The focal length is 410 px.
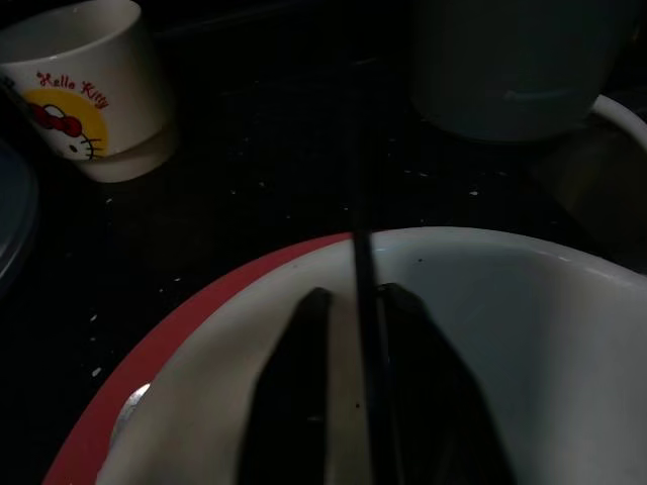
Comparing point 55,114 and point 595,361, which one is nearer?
point 595,361

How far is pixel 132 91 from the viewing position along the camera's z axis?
22.5 centimetres

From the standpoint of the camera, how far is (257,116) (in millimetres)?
291

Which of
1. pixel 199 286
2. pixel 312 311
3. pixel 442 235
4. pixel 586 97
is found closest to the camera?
pixel 312 311

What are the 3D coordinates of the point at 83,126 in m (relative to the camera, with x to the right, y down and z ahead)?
(-0.134, -0.062, 0.223)

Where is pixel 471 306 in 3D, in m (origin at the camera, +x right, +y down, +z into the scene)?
(0.042, 0.020, 0.120)

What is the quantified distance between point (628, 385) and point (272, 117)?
250 millimetres

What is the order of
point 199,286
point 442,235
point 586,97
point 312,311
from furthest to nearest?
1. point 586,97
2. point 199,286
3. point 442,235
4. point 312,311

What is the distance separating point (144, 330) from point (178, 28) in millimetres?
206

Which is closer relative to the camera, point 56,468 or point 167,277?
point 56,468

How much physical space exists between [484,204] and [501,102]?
5.9 centimetres

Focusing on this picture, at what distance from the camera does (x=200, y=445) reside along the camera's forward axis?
0.103 m

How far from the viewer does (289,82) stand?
0.317 m

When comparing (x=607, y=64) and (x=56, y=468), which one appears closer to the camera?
(x=56, y=468)

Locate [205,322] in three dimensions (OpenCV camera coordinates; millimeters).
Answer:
(-34, 23, 113)

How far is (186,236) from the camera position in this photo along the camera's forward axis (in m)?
0.223

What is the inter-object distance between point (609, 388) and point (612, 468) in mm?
21

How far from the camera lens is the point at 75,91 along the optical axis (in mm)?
209

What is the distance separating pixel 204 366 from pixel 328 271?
4.1 cm

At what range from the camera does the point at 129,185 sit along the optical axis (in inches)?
10.14

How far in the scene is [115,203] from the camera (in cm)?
24.8

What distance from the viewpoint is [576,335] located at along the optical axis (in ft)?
0.372

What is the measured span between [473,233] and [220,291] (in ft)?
0.337
